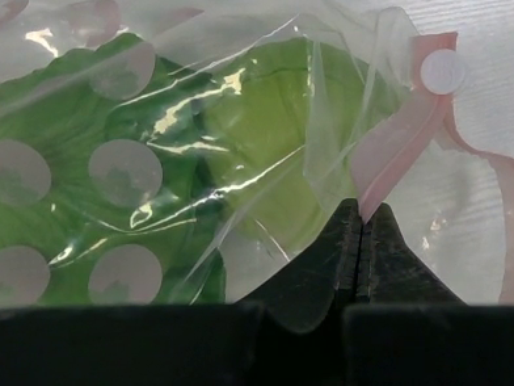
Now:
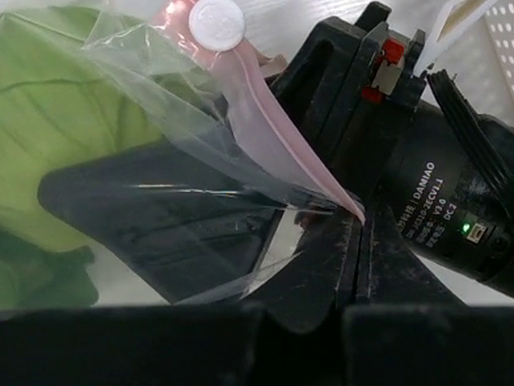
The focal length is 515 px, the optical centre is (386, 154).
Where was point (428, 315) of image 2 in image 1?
on the gripper
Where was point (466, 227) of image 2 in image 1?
out of view
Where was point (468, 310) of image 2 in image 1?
on the gripper
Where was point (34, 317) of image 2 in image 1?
on the gripper
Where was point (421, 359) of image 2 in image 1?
on the gripper
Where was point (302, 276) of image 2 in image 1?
on the gripper
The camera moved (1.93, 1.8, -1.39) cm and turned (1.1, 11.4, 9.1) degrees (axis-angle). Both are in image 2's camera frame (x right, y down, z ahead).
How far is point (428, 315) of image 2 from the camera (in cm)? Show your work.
Match in image 1: it moves with the camera, so can't triangulate
Estimated depth ≈ 3.4 cm
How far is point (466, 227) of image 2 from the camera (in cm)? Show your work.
Match in image 1: out of view, so can't triangulate
Estimated depth ≈ 17.3 cm
